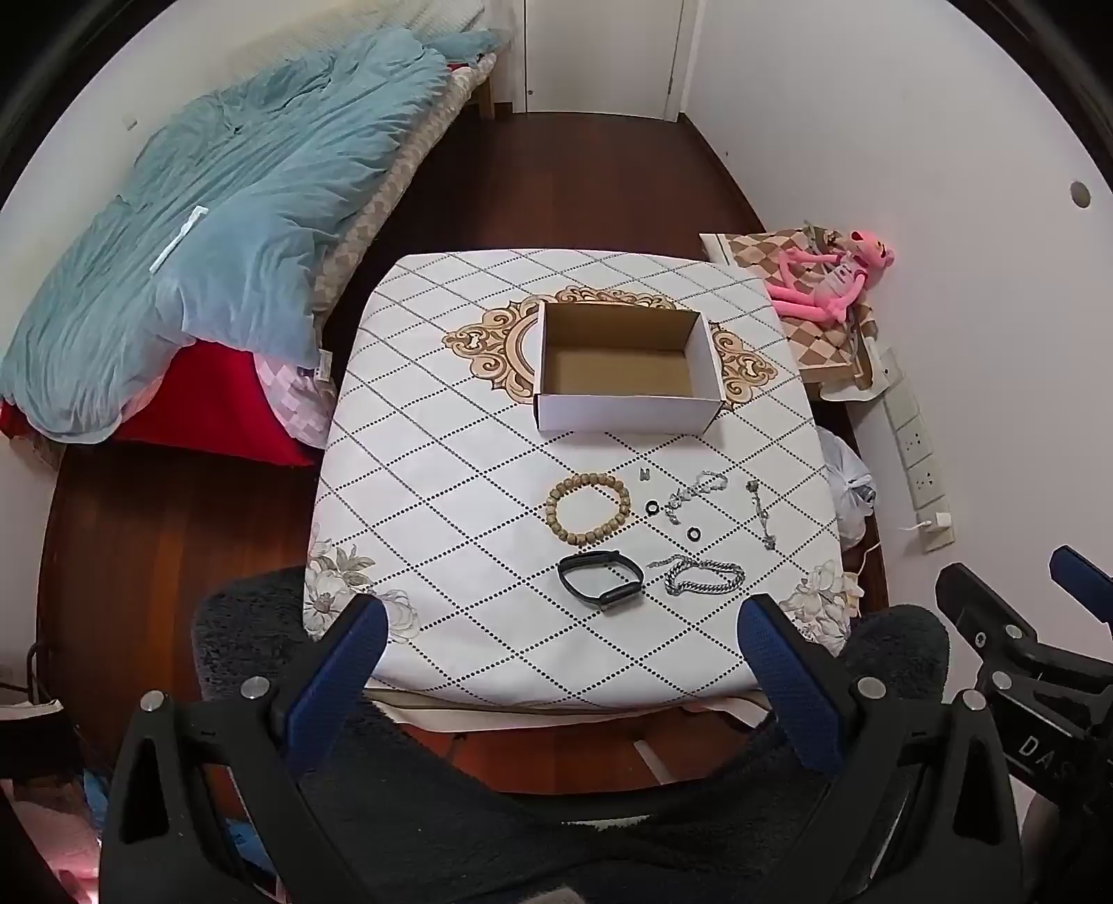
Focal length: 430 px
Hey, quick one: is the white diamond-patterned cloth located at (438, 472) or the black wristband the smaller object in real life?
=> the black wristband
hey, in this photo is the white cardboard box located at (620, 368) on the left or right side of the white diamond-patterned cloth located at (438, 472)?
=> right
In this photo, which way must the black wristband travel vertically to reach the white cardboard box located at (620, 368): up or down?
=> up
Considering the location of the white diamond-patterned cloth located at (438, 472), what displacement along the camera's left/right, up/down and forward/back would the black wristband located at (604, 557) need to reach it?
=> 16.2cm left, 7.6cm up, 3.9cm forward
